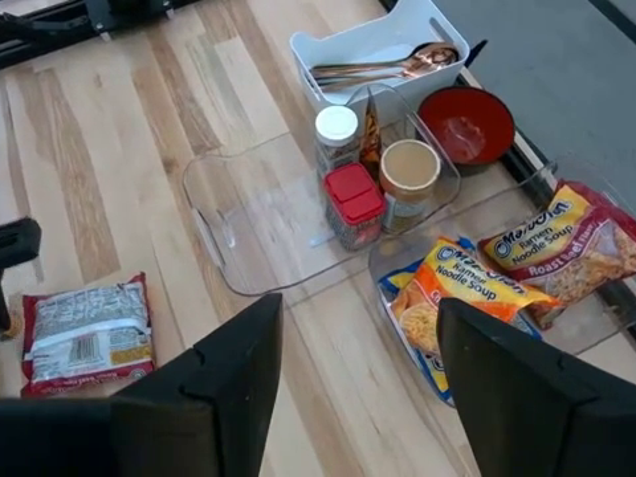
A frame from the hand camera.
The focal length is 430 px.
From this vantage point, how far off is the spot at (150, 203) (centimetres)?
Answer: approximately 55.8 centimetres
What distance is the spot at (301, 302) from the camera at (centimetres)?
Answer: approximately 49.5 centimetres
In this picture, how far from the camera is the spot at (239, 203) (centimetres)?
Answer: approximately 55.2 centimetres
